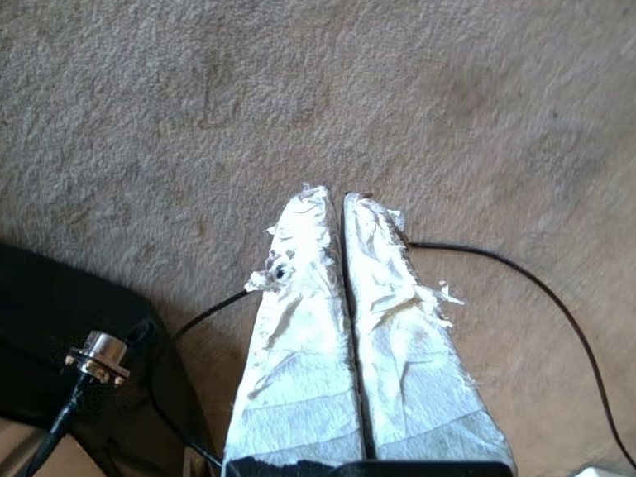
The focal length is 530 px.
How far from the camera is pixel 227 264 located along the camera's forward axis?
0.509m

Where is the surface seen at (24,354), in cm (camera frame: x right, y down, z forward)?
(-16.9, 6.7, 29.6)

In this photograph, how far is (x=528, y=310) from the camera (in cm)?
60.3

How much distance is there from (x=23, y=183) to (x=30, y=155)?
0.092 feet

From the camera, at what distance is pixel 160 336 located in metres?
0.439

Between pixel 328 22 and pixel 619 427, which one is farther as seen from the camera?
pixel 619 427

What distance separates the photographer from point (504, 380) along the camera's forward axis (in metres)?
0.668

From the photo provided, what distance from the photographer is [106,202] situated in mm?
461

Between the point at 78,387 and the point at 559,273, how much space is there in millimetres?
485

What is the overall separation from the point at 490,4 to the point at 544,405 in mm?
524

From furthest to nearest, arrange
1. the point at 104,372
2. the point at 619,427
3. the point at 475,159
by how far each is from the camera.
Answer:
the point at 619,427
the point at 475,159
the point at 104,372

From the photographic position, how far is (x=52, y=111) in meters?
0.415

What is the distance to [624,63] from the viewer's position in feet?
1.510

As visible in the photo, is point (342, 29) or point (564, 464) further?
point (564, 464)

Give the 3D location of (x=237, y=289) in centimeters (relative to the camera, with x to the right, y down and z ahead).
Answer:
(-8.1, 5.2, 52.8)

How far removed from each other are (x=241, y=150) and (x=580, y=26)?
0.963 feet

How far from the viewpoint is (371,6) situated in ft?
1.335

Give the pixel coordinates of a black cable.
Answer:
[557, 300]
